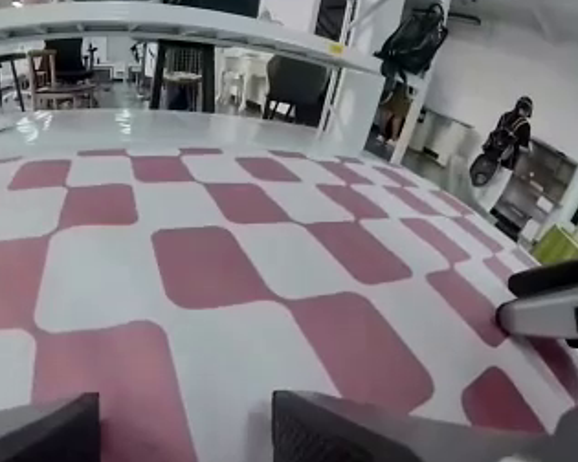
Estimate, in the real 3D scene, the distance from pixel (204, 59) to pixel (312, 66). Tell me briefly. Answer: I get 0.74m.
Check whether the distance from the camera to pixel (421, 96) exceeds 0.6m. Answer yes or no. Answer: Yes.
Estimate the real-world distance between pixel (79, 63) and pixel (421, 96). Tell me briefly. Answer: Just about 3.78m.
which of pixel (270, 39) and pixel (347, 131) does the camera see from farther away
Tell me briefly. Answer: I'd go with pixel (347, 131).
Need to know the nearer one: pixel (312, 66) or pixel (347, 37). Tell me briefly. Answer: The closer one is pixel (347, 37).
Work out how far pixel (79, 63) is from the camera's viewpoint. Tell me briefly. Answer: It's roughly 2.63m from the lens.
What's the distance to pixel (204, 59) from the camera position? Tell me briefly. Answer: Roughly 1.61m from the viewpoint.
